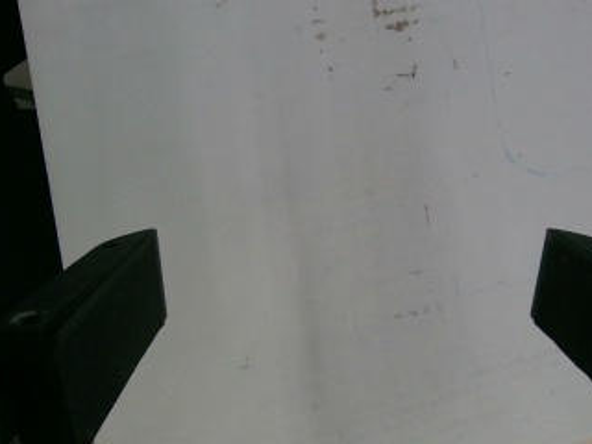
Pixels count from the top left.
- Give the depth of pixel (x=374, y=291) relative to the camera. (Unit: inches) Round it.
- 11 in.
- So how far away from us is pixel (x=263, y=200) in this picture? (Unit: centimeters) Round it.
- 27 cm.
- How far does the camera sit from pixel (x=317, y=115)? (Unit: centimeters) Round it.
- 27 cm.
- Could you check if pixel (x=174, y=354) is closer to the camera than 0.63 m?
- Yes.
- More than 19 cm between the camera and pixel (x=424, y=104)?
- Yes.
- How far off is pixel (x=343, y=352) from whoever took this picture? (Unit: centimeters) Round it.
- 27 cm.
